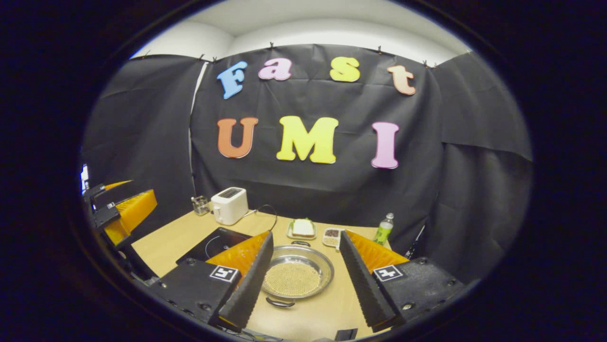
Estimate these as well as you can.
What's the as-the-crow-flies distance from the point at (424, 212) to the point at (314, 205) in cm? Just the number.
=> 79.4
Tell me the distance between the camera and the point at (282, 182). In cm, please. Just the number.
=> 95.6
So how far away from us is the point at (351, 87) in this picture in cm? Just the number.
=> 78.0
